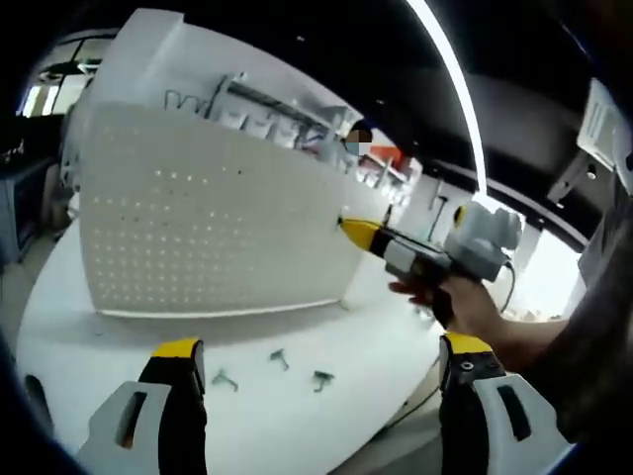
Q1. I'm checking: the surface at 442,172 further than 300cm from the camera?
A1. Yep

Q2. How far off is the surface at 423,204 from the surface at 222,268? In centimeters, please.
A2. 529.9cm

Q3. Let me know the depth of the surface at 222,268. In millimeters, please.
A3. 368mm

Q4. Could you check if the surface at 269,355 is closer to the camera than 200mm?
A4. Nope

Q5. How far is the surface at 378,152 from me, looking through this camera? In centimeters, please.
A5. 388.5cm

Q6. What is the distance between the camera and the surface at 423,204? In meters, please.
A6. 4.753m

